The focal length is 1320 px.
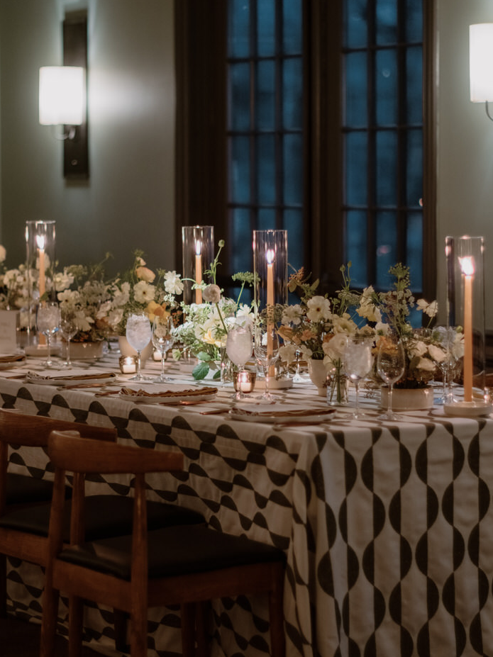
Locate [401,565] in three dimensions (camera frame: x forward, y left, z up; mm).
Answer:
(3566, -414, -636)

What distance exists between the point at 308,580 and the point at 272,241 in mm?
1241

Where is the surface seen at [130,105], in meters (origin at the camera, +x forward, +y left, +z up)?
(7.41, 0.66, 1.27)

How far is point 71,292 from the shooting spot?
4.78 m

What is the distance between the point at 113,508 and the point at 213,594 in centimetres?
55

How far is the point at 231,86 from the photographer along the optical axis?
7.14 meters

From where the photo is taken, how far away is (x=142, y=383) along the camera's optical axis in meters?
4.32

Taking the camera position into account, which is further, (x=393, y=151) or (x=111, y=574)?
(x=393, y=151)

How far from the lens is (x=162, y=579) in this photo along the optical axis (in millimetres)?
3355

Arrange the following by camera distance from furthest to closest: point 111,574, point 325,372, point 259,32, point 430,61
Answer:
point 259,32 > point 430,61 > point 325,372 > point 111,574

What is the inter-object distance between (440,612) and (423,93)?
287 cm

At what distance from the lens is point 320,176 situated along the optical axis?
6592 mm

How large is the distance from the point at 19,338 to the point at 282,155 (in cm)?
220

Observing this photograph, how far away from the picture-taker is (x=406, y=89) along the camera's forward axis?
6.15 m

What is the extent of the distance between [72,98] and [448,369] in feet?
14.3

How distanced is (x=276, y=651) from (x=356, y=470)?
526mm

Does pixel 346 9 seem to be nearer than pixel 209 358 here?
No

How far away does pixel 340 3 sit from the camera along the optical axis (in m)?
6.45

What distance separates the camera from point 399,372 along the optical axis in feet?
12.0

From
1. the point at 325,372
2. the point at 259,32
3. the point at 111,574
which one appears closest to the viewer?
the point at 111,574

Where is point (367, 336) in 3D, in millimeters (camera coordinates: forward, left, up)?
(3777, -347, -22)

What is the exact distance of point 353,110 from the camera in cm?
643

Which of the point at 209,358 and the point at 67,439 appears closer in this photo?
the point at 67,439
